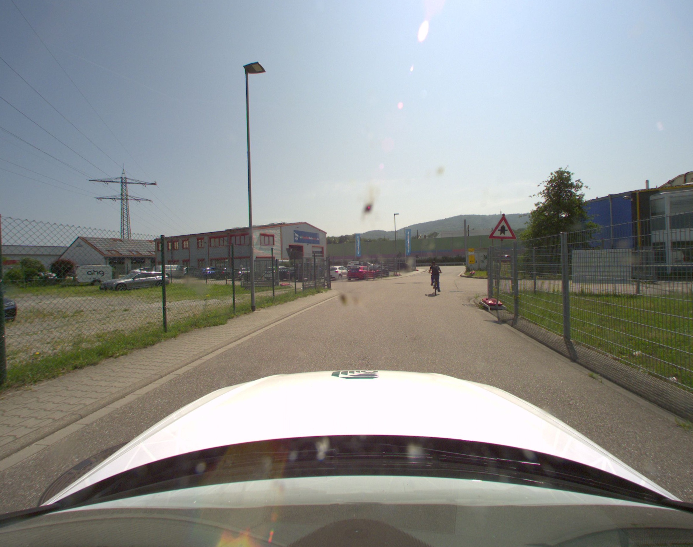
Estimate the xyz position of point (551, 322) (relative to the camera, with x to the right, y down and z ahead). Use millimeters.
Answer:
(4788, 1125, 6594)

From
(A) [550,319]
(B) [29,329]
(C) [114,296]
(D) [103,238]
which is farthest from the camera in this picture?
(D) [103,238]

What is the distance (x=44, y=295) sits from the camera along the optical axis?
22.2 metres

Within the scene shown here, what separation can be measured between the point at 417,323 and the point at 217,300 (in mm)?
11957

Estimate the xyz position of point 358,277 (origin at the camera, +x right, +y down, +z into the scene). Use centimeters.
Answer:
(117, 37, 2773)

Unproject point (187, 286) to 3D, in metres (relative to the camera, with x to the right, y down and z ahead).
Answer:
(-13.13, 1.02, 23.68)

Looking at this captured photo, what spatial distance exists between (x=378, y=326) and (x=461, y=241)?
67600 mm

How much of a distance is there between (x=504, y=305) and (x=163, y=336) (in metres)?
9.34

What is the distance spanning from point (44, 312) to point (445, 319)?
15.6 m

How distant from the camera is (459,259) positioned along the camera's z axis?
67.7 m

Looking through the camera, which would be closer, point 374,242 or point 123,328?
point 123,328

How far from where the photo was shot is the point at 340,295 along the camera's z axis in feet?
45.0

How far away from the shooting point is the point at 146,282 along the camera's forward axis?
936 inches

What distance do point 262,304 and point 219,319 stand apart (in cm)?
248

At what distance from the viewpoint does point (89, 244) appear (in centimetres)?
6307

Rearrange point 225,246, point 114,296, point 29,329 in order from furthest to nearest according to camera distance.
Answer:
point 225,246 → point 114,296 → point 29,329

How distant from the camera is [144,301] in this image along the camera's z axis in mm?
16187

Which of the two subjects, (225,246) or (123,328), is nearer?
(123,328)

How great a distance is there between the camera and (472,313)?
8.55m

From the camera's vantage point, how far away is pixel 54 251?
247 ft

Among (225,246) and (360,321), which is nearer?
(360,321)

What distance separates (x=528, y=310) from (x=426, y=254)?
66687 mm

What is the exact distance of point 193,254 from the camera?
1771 inches
